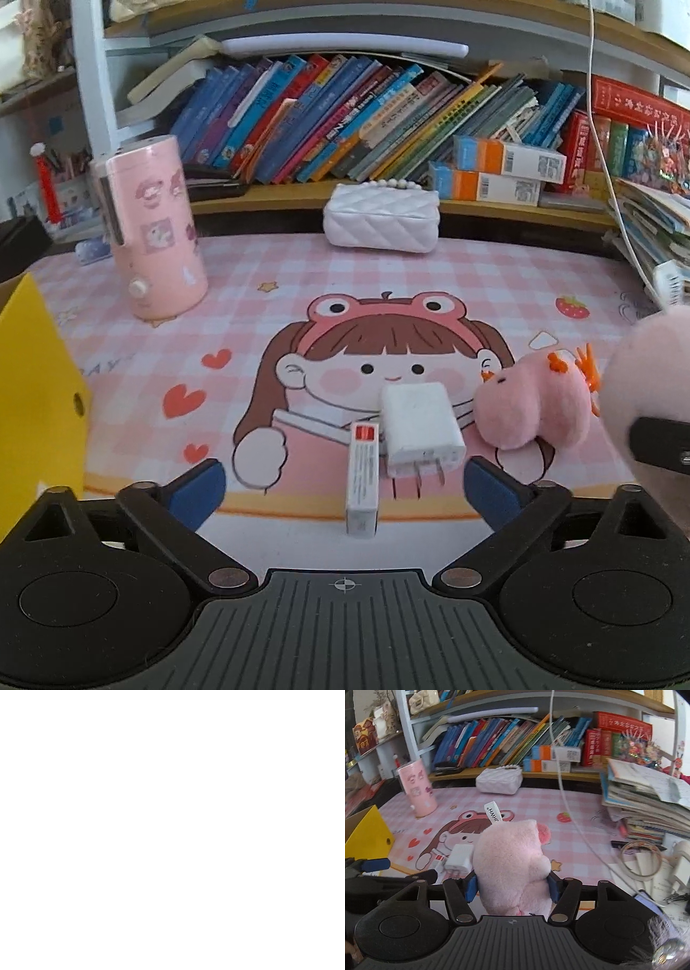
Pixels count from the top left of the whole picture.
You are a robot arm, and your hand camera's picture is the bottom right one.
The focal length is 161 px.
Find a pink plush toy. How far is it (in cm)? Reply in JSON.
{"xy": [513, 862], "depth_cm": 10.9}
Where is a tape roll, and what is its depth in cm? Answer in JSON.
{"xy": [640, 860], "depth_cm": 21.7}
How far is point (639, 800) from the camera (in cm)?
22.3
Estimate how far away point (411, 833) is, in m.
0.365
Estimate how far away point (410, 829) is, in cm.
38.2
